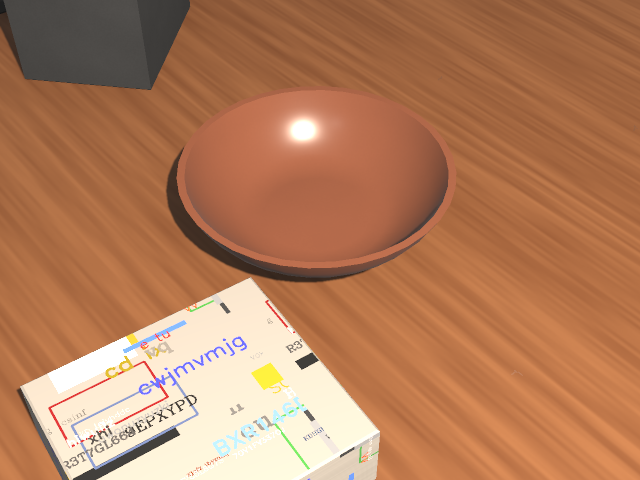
distance from camera to pixel [289, 384]: 0.281 m
the box at [204, 402] or the bowl at [316, 180] in front: the box
pixel [299, 231] depth value: 0.365 m
front-most of pixel [379, 373], pixel [443, 231]: pixel [379, 373]
